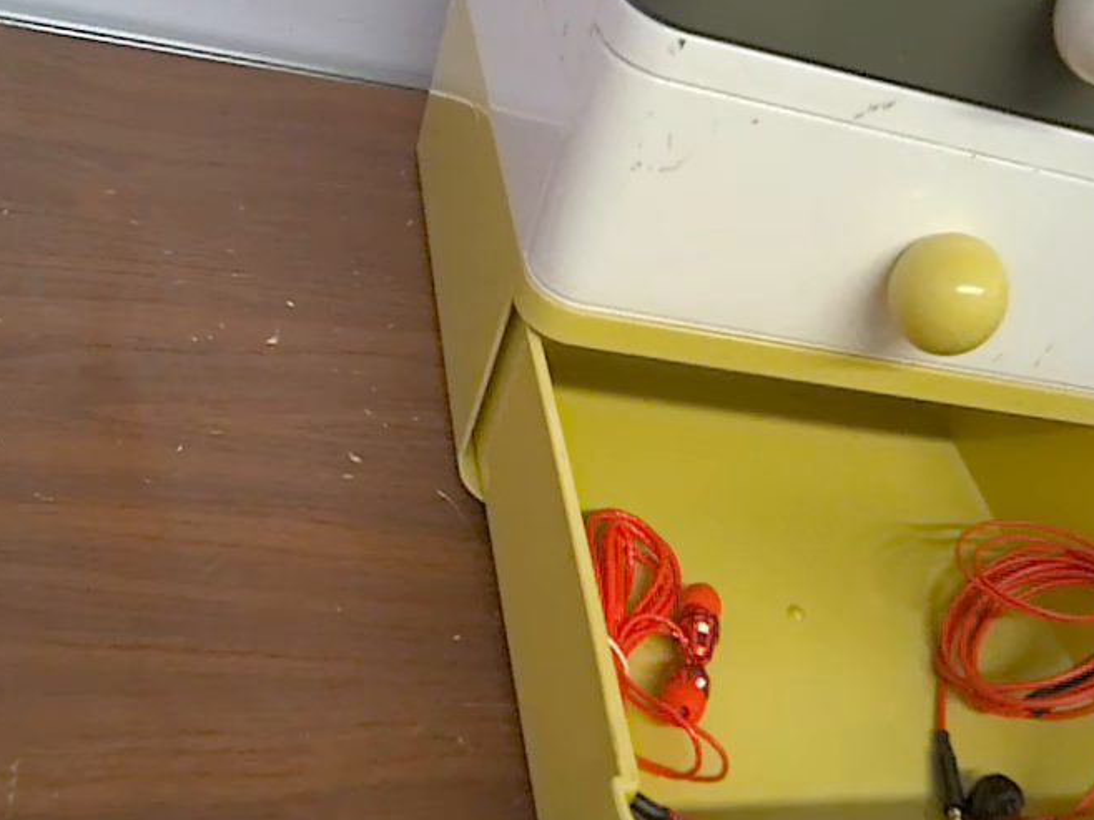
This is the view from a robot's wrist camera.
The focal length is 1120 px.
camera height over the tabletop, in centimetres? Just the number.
23.4
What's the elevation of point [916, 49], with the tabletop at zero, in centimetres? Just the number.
15.7
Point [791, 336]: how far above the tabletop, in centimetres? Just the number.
7.9
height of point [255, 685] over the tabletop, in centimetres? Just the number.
0.0
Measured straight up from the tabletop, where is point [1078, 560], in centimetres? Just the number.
3.2
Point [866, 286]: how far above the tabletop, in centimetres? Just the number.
9.7
